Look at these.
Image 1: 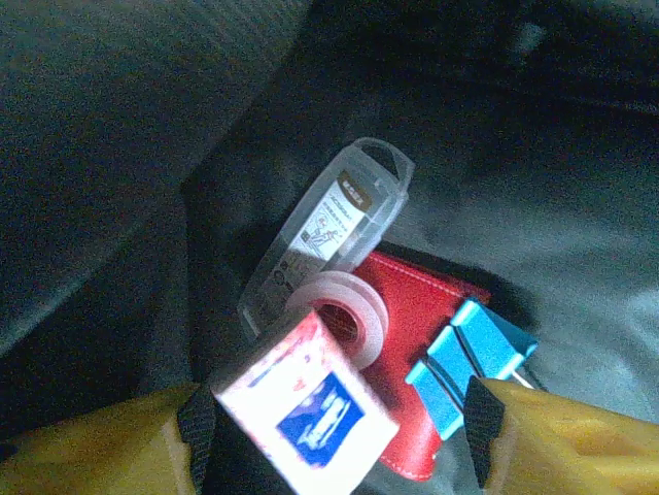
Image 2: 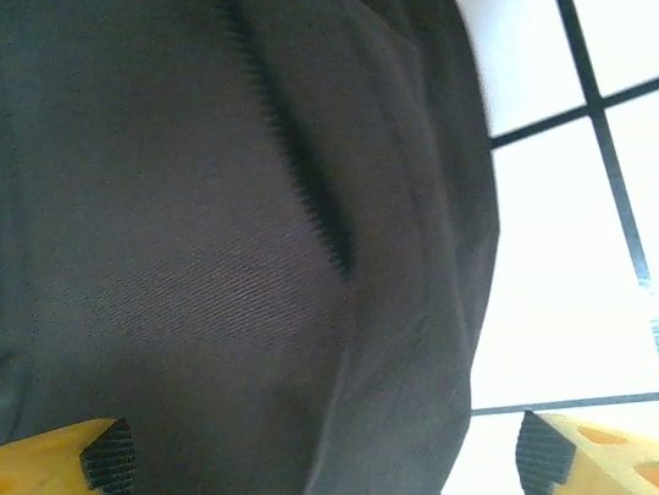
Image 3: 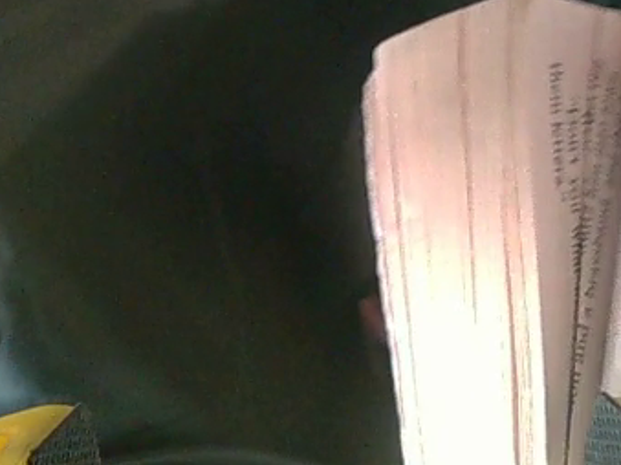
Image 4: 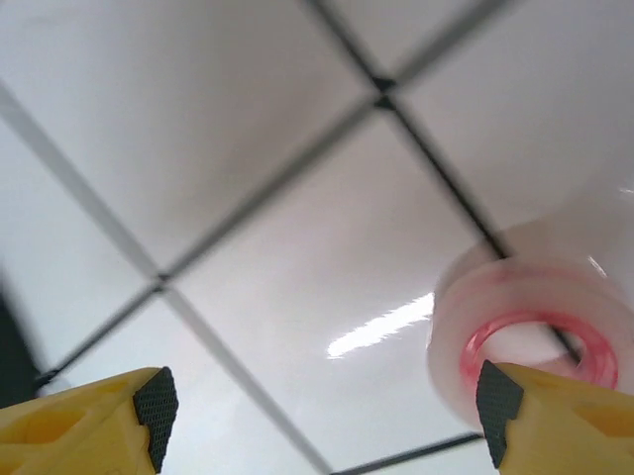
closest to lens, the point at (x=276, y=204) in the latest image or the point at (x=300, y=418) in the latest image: the point at (x=276, y=204) in the latest image
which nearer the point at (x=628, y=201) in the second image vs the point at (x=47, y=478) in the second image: the point at (x=47, y=478) in the second image
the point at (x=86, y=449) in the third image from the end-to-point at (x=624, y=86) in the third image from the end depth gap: 0.060 metres
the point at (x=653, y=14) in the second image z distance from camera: 0.126 metres
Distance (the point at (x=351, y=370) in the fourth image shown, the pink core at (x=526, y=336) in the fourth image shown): 0.053 metres
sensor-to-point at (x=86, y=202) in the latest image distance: 0.135 metres
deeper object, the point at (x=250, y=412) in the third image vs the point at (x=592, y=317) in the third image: the point at (x=250, y=412) in the third image
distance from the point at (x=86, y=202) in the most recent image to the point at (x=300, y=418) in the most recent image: 0.109 metres
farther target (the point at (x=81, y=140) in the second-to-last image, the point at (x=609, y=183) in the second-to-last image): the point at (x=81, y=140) in the second-to-last image
